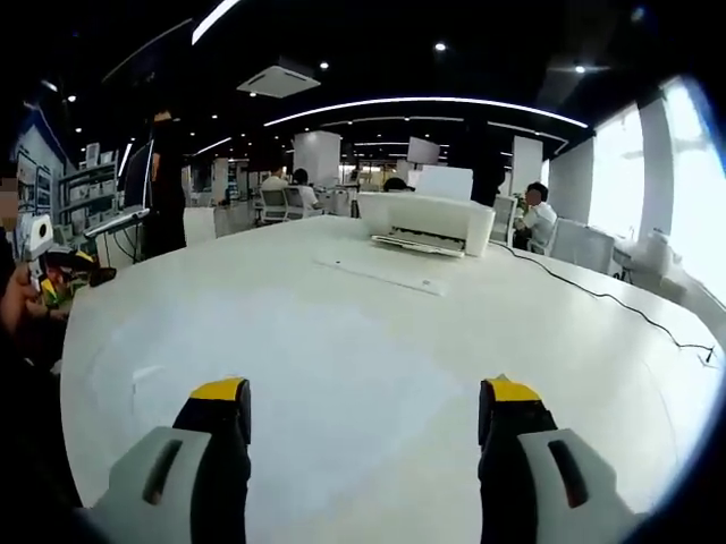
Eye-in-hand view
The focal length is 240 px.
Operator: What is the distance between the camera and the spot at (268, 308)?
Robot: It's roughly 325 millimeters from the lens.
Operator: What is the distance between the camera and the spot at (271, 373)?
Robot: It's roughly 209 millimeters from the lens.
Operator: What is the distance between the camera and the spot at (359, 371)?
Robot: It's roughly 223 millimeters from the lens.
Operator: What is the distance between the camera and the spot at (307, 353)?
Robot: It's roughly 243 millimeters from the lens.
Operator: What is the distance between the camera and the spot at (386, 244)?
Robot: It's roughly 692 millimeters from the lens.
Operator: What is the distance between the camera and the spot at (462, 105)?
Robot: It's roughly 3235 millimeters from the lens.
